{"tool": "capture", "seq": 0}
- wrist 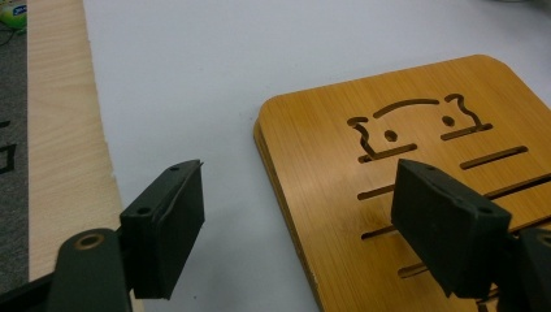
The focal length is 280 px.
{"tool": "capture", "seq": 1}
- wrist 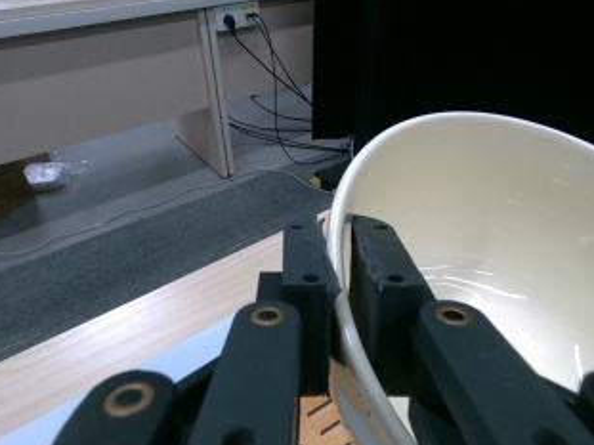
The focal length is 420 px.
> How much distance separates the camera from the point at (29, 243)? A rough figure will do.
148 centimetres
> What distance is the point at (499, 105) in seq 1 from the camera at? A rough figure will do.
113 centimetres
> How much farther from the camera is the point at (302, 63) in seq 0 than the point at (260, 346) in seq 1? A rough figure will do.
10 centimetres
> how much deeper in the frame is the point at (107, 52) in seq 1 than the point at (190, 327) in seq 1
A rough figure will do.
95 centimetres
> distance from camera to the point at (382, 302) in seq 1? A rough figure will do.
7 centimetres
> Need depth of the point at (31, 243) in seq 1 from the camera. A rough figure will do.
148 centimetres
